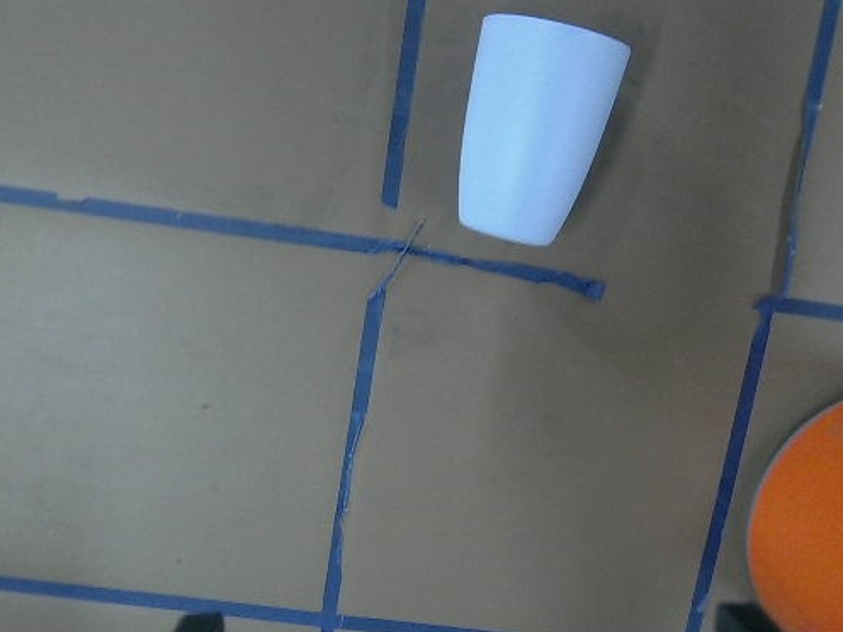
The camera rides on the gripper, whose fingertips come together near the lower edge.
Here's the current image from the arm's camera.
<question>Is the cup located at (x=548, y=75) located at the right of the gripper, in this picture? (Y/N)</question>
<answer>Y</answer>
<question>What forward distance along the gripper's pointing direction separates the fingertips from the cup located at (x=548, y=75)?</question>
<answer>About 24.5 cm, forward only.</answer>
